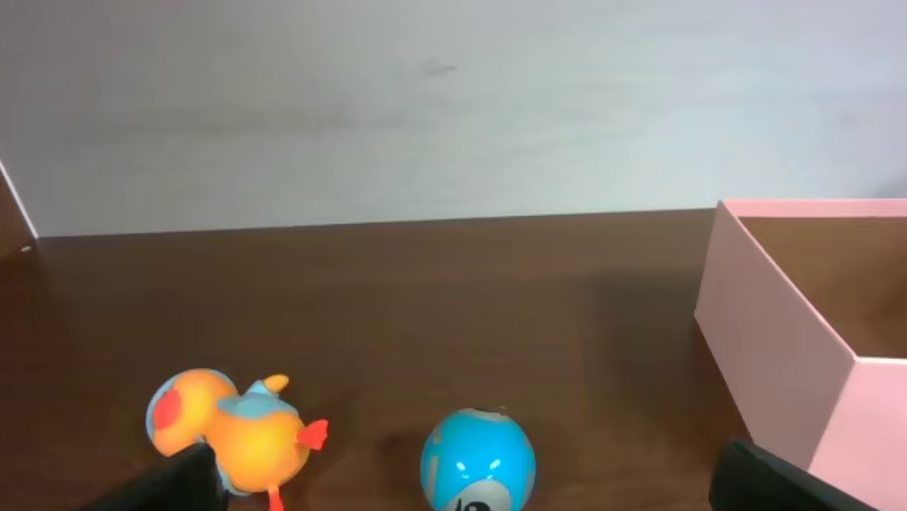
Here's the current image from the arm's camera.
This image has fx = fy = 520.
Suppose the orange toy gets flicked horizontally so it crosses the whole picture before leaving. Does it go right or left?

right

If a cloth is pulled across the picture starting from the left edge, which gets covered first: the ball or the orange toy?

the orange toy

